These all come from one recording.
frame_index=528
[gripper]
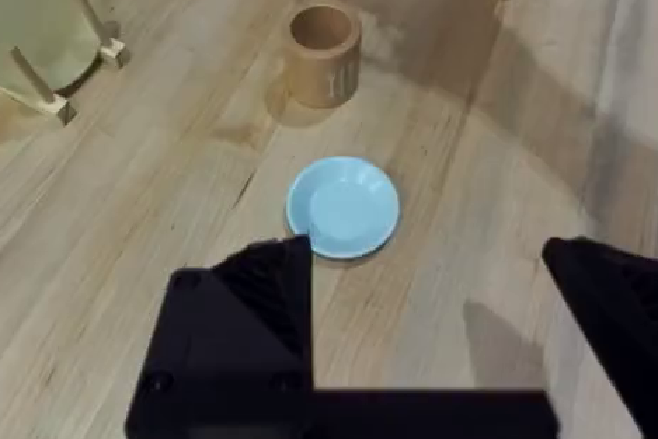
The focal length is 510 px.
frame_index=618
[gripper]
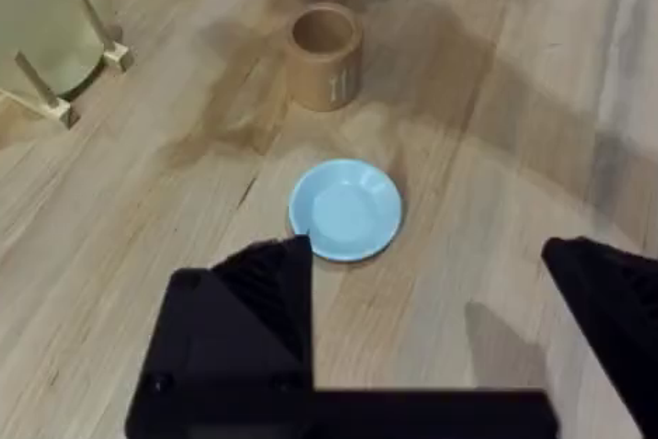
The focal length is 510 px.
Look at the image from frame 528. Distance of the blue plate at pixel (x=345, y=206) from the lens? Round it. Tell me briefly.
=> 36 cm.
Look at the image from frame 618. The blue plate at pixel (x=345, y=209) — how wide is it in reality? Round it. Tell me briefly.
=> 8 cm or so.
